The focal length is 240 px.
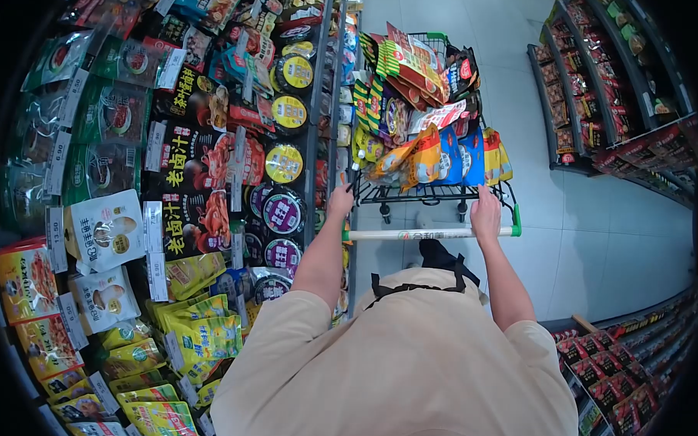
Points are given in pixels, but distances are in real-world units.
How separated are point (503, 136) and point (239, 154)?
164.0 cm

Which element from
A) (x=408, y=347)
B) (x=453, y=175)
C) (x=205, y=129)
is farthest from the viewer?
(x=453, y=175)

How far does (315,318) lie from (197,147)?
499mm

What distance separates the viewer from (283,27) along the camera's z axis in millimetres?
980

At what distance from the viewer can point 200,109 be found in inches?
19.11

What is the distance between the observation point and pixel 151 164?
0.332m

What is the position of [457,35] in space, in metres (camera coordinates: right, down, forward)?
(0.861, -1.472, 1.331)

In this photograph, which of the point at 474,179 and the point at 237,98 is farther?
the point at 237,98

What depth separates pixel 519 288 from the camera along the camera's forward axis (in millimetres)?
353

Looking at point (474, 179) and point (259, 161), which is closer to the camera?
point (474, 179)

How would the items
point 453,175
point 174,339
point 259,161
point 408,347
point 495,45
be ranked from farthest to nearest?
point 495,45
point 259,161
point 453,175
point 174,339
point 408,347

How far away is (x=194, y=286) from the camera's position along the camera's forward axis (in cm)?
54.0

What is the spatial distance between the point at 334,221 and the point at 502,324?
0.439 m

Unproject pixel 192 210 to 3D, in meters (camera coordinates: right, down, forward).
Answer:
(-0.389, -0.021, 0.497)

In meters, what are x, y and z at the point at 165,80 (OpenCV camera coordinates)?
(-0.384, -0.290, 0.317)

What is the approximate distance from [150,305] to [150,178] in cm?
33.8

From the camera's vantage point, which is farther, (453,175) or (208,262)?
(453,175)

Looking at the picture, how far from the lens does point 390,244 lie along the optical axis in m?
1.552

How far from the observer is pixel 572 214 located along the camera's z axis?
3.991ft

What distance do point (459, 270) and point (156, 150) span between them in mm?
803

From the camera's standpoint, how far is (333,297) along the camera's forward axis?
38.0cm

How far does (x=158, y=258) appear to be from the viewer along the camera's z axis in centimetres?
34.6

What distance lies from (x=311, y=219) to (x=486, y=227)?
2.304 feet
